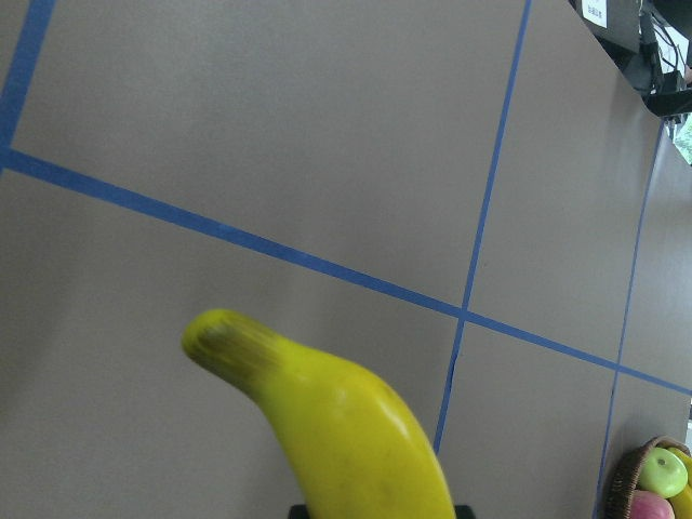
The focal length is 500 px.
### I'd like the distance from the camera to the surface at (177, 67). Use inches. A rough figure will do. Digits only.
11

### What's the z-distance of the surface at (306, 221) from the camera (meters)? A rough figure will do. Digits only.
0.35

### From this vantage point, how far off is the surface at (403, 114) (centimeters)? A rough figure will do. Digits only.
40

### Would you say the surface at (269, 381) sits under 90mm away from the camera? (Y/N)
N

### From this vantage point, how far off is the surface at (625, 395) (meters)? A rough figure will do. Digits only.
0.67

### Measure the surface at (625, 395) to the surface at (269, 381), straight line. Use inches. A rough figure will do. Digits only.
27

